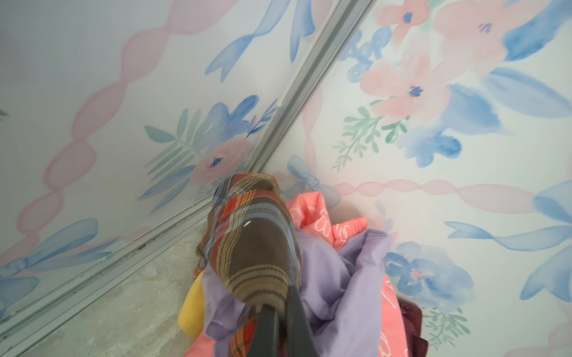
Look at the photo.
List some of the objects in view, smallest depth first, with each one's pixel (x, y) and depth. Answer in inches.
- lavender cloth: [340, 290]; 10.2 in
- yellow cloth: [191, 316]; 10.7 in
- coral pink cloth: [308, 211]; 13.5 in
- maroon cloth: [413, 333]; 15.6 in

